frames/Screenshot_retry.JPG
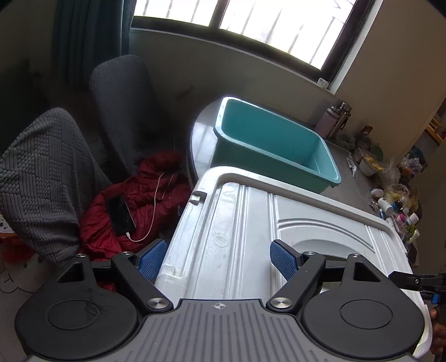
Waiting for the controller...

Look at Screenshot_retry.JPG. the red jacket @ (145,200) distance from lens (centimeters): 77.1
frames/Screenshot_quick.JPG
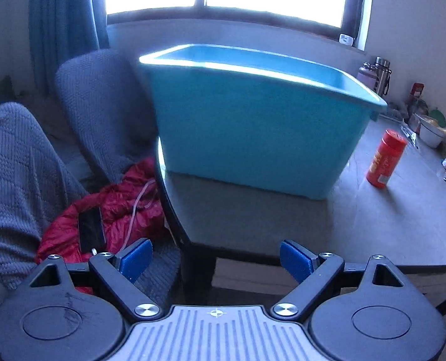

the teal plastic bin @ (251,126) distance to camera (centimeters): 28.8
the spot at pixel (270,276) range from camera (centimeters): 31.9
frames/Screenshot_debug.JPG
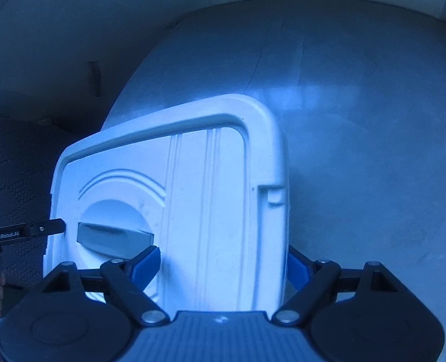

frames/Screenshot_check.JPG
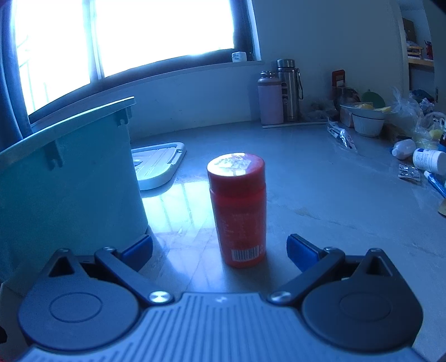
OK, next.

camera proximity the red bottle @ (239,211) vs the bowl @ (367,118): red bottle
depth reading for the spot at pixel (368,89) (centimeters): 68.4
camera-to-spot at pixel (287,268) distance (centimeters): 19.3
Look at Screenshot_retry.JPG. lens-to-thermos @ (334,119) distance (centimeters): 96.9
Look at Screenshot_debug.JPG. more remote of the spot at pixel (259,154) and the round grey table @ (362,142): round grey table @ (362,142)
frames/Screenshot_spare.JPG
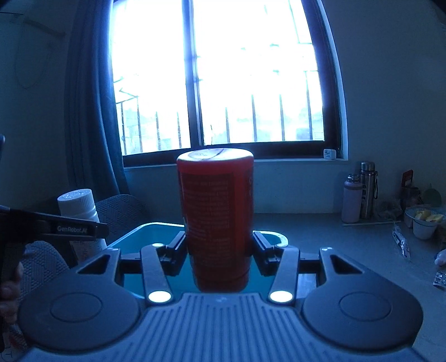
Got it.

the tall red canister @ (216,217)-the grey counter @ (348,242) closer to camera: tall red canister
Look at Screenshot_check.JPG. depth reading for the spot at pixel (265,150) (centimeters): 48.1
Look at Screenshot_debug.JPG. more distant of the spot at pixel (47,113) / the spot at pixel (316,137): spot at pixel (47,113)
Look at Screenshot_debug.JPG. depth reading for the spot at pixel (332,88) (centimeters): 19.9
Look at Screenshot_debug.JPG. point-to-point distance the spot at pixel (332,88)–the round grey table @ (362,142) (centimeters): 6.4
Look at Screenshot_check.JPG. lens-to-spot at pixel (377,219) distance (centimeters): 22.2
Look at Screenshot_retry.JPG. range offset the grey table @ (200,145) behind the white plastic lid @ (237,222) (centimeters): 50.2
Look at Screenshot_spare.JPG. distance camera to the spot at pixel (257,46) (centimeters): 91.3
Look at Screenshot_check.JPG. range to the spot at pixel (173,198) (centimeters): 34.8
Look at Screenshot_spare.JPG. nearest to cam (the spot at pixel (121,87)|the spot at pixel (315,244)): spot at pixel (315,244)
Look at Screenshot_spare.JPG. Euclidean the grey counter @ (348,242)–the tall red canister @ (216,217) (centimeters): 66.3
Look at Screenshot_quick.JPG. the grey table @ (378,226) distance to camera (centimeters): 31.8
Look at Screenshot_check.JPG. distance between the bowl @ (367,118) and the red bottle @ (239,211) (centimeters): 55.3
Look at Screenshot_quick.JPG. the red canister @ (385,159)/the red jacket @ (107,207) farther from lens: red jacket
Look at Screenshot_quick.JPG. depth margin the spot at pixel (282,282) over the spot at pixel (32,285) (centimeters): 27.8
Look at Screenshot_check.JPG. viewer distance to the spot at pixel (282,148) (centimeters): 48.0
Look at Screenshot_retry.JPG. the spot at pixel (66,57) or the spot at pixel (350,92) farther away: spot at pixel (350,92)
